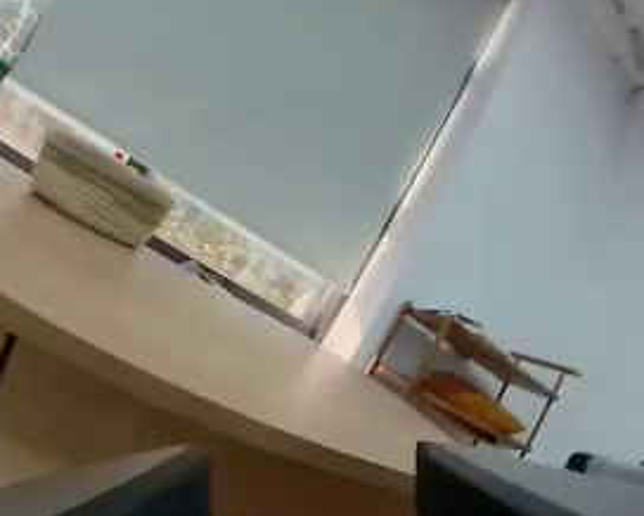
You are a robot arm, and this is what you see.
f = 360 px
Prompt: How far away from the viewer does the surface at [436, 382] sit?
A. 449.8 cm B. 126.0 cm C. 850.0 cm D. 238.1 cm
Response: B

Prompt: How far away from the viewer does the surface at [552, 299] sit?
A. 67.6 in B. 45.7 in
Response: A

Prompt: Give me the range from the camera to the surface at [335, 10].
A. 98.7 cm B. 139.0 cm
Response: B

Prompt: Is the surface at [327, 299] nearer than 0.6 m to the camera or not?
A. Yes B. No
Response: B

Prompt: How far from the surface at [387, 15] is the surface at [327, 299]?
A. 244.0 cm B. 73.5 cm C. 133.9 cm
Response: C

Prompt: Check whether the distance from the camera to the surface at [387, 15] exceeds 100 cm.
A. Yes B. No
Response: A

